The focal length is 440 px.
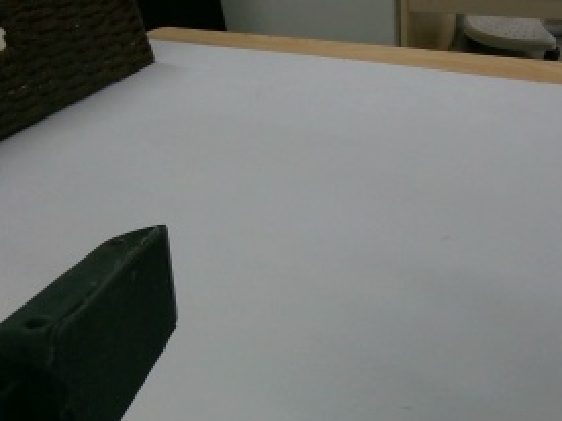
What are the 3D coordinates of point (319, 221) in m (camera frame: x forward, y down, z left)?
(0.285, 0.007, -0.026)

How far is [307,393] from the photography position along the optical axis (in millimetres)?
198

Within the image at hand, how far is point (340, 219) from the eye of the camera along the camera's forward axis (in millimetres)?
283

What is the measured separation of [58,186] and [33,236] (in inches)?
2.31

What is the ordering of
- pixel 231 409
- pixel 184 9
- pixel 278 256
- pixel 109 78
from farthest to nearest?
pixel 184 9
pixel 109 78
pixel 278 256
pixel 231 409

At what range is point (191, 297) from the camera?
25.7 centimetres

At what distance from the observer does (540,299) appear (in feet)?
0.684

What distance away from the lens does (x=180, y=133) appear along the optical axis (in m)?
0.409

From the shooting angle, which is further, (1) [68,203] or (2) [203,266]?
(1) [68,203]

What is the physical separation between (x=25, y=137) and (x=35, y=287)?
0.222 meters

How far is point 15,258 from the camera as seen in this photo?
1.028 feet

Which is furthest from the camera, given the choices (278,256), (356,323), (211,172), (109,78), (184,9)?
(184,9)

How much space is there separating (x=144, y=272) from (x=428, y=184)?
0.246m

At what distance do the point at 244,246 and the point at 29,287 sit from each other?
0.435 ft

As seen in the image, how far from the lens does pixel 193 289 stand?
261 mm

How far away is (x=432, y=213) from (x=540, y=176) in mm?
82

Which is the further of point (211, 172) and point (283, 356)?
point (211, 172)

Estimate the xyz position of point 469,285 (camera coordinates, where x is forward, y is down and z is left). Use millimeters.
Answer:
(224, 40, -100)

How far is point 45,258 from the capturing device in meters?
0.308

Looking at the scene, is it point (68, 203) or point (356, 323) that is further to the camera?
point (68, 203)

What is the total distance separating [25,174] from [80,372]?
384 millimetres

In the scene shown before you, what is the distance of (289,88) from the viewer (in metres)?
0.444

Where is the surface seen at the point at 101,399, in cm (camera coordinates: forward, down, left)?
(7.1, 2.9, 2.7)
